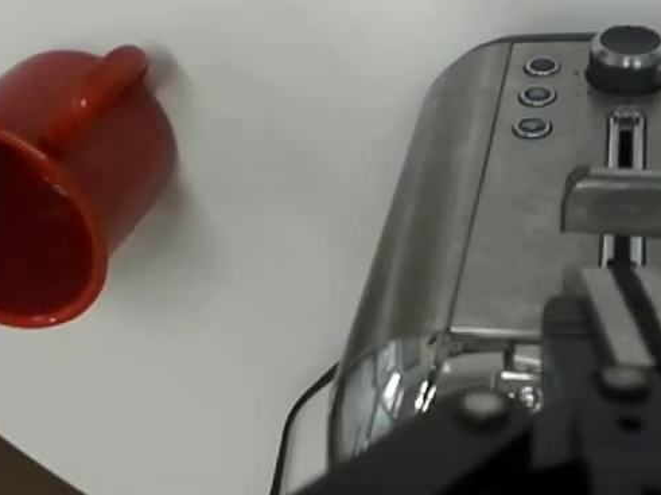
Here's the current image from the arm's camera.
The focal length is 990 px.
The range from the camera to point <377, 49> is 396 millimetres.
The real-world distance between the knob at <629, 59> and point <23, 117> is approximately 214 millimetres.
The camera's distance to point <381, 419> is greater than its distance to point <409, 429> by 128 millimetres.
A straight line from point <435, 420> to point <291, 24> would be 305 millimetres long.
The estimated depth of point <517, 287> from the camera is 250 millimetres.
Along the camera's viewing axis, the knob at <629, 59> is 305 millimetres out.
